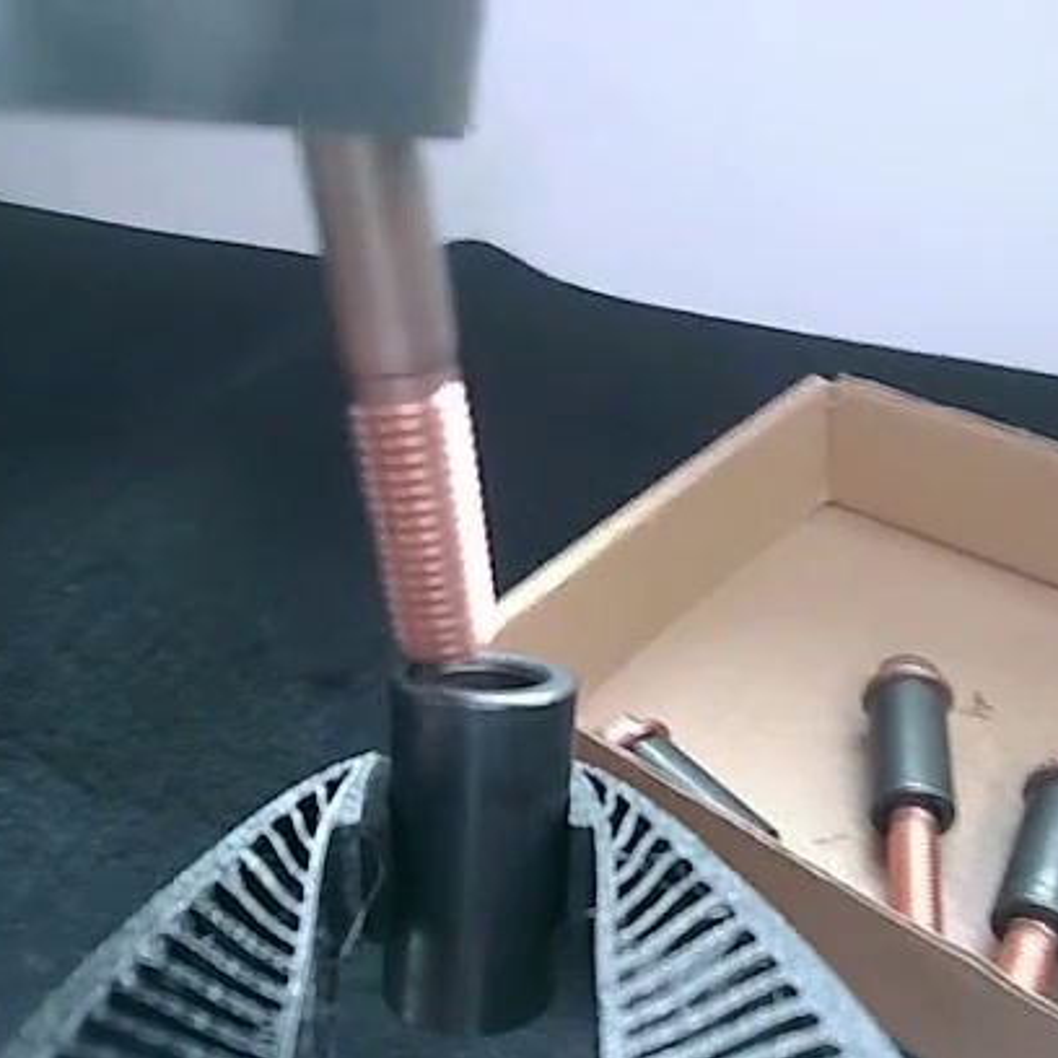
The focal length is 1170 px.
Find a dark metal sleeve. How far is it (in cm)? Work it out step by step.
Pixel: (486, 724)
Edge pixels: (471, 1033), (484, 655)
Apparent size = √((484 - 471)² + (1033 - 655)²) = 378 px
Physical size ≈ 4.0 cm
Distance from the camera = focal length · physical size / apparent size = 1170 · 4.0 / 378 = 12.4 cm
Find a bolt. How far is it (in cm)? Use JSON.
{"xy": [906, 698], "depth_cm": 27.5}
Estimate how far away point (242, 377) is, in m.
0.463
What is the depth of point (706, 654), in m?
0.314
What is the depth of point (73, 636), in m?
0.339
